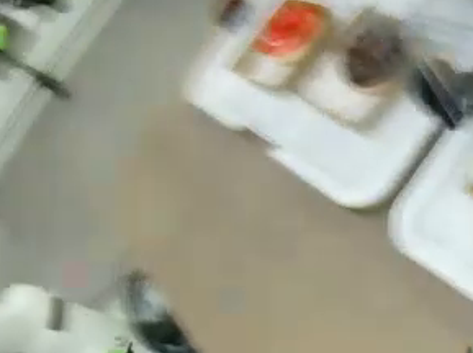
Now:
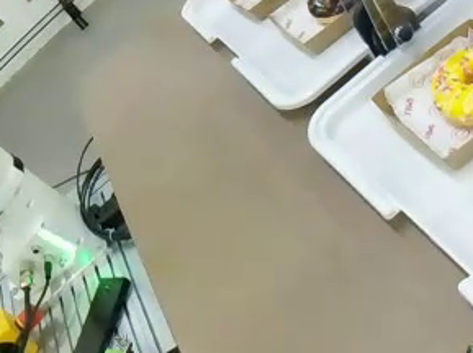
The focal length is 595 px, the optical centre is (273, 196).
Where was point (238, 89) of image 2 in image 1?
[289, 186]
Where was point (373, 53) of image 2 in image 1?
[443, 127]
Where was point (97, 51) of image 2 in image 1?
[86, 122]
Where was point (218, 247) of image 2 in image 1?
out of view
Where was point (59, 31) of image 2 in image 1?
[44, 107]
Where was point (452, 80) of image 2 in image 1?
out of view
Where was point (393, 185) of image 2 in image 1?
out of view
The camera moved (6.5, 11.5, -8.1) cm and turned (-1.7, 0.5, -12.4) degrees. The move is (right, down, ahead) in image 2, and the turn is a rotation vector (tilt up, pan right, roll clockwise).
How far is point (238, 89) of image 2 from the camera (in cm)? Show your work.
Match in image 1: (289, 186)
Lens distortion: small
With the camera's turn undone = (289, 186) rotated by (1.7, -0.5, 12.4) degrees = (288, 172)
Disparity in y = 172 - 89 = 83 px
Pixels from centre = 172 - 196 = -24 px
Depth = (focal length * move down - pixels from centre * move ahead) / disparity = (595 * 11.5 - (-24) * (-8.1)) / 83 = (6842.5 - 194.4) / 83 = 6648.1 / 83 = 80.1 cm
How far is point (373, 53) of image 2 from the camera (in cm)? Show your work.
Match in image 1: (443, 127)
Lens distortion: too large to triangulate
Depth ~ 65.6 cm
